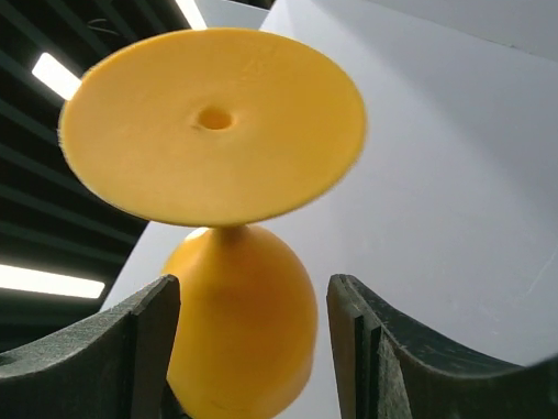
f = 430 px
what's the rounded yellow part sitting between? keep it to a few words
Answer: The two dark gripper fingers
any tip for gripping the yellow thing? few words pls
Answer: Grip gently around the rounded part
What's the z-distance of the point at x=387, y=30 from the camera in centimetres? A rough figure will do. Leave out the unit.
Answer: 78
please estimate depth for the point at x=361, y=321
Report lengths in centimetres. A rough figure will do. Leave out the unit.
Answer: 10
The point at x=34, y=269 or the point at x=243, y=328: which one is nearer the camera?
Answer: point at x=243, y=328
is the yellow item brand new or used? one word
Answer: Unknown
